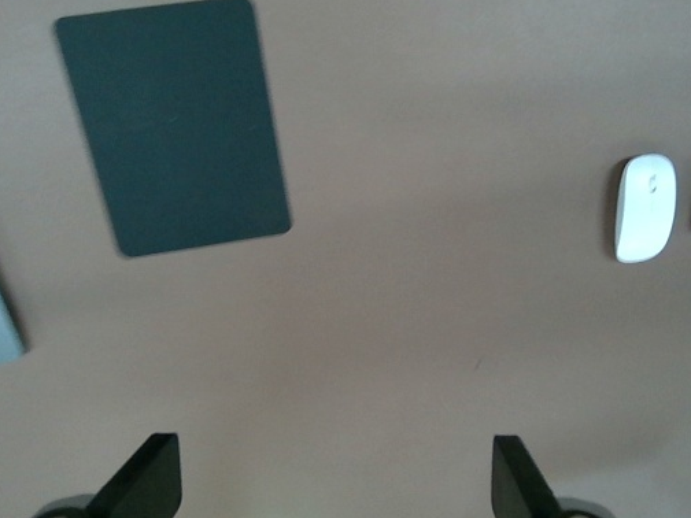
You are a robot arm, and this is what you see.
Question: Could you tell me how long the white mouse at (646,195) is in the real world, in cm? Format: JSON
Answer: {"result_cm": 11.1}

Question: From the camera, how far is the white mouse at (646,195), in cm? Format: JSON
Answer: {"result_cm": 52.6}

